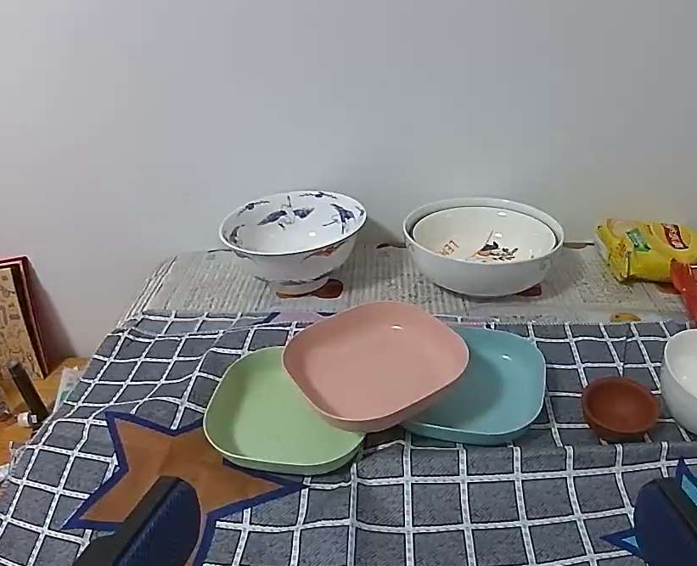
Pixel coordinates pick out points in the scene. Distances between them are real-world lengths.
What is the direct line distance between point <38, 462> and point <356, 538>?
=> approx. 29.3 cm
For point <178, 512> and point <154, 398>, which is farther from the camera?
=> point <154, 398>
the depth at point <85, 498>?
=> approx. 36.6 cm
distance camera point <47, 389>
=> approx. 79.5 cm
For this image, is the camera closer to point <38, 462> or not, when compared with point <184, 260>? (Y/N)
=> Y
